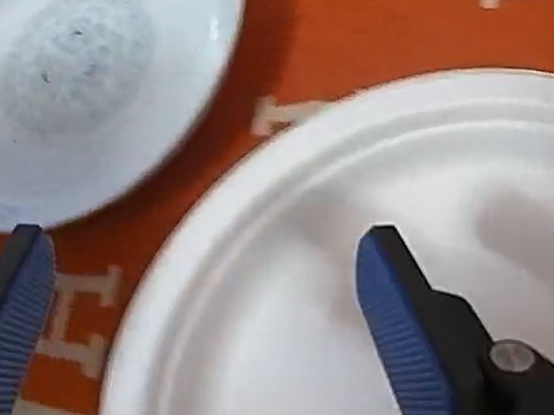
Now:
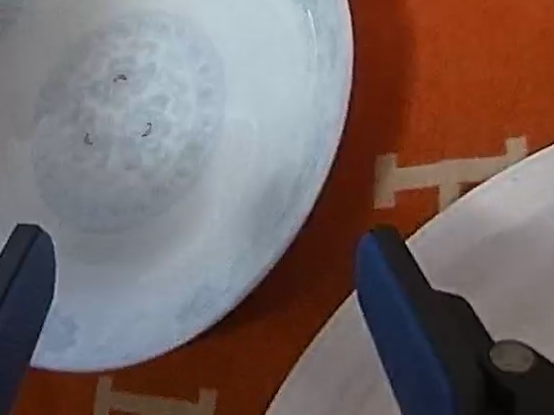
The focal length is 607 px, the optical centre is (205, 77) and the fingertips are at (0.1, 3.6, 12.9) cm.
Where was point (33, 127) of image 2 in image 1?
[2, 67]
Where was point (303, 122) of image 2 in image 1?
[202, 66]
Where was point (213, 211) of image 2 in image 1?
[130, 131]
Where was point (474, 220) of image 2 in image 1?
[313, 135]
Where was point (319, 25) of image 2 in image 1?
[223, 1]
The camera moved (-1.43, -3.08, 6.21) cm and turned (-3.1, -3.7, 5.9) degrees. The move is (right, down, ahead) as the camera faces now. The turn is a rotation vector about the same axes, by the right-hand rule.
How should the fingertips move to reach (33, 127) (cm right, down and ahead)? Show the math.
In image 1: (2, 67)
Lens distortion: small
Corrected for the turn = (2, 67) rotated by (3.1, 3.7, -5.9) degrees = (43, 53)
Disparity in y = 53 − 127 = -74 px
Pixels from centre = 53 − 77 = -24 px
Depth = (focal length × move down − pixels from centre × move ahead) / disparity = (607 × (-3.08) − (-24) × 6.21) / (-74) = (-1869.56 − (-149.04)) / (-74) = -1720.52 / (-74) = 23.3 cm
Right of the camera ≈ -6.8 cm
Down from the camera ≈ 2.0 cm
From the fingertips = (right, down, depth) − fingertips = (-6.8, 2.0, 23.3) − (0.1, 3.6, 12.9) = (-6.9, -1.6, 10.4) cm
Would the fingertips close on that exact spot? no
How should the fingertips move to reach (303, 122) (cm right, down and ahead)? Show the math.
In image 1: (202, 66)
Lens distortion: small
Corrected for the turn = (202, 66) rotated by (3.1, 3.7, -5.9) degrees = (238, 31)
Disparity in y = 31 − 122 = -91 px
Pixels from centre = 31 − 77 = -46 px
Depth = (focal length × move down − pixels from centre × move ahead) / disparity = (607 × (-3.08) − (-46) × 6.21) / (-91) = (-1869.56 − (-285.66)) / (-91) = -1583.9 / (-91) = 17.4 cm
Right of the camera = (x − centre x) × depth / focal length = (303 − 205) × 17.4 / 607 = 2.8 cm
Down from the camera = (y − centre y) × depth / focal length = (122 − 77) × 17.4 / 607 = 1.3 cm
From the fingertips = (right, down, depth) − fingertips = (2.8, 1.3, 17.4) − (0.1, 3.6, 12.9) = (2.7, -2.3, 4.5) cm
Would the fingertips close on that exact spot? no
